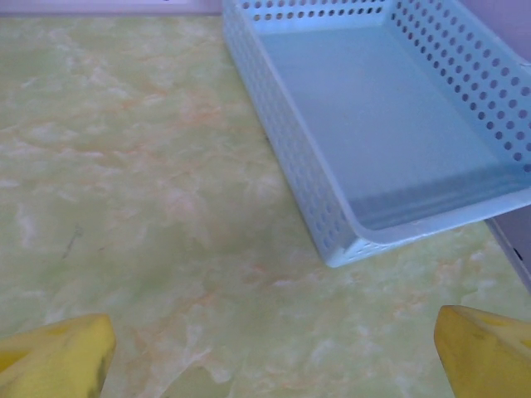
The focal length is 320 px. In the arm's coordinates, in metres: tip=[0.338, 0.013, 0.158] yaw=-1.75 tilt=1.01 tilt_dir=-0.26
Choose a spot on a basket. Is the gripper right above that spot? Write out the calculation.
Basket: pixel (393, 104)
Spot straight below the gripper: (248, 372)
Offset right in the picture ≈ 0.161 m
Offset up in the picture ≈ 0.272 m
Picture right, in the arm's axes = (cos(yaw), sin(yaw)) = (cos(-1.75), sin(-1.75)) = (-0.178, -0.984)
Picture up, in the arm's axes = (-sin(yaw), cos(yaw)) = (0.984, -0.178)
Move = offset right × picture right + offset up × picture up = 0.161 × (-0.178, -0.984) + 0.272 × (0.984, -0.178) = (0.239, -0.207) m
Target = tip + move = (0.338, 0.013) + (0.239, -0.207) = (0.577, -0.194) m
Distance to move = √(0.239² + (-0.207)²) = 0.316 m
Lined up (within 0.02 m)? 0.316 ≥ 0.02, so no
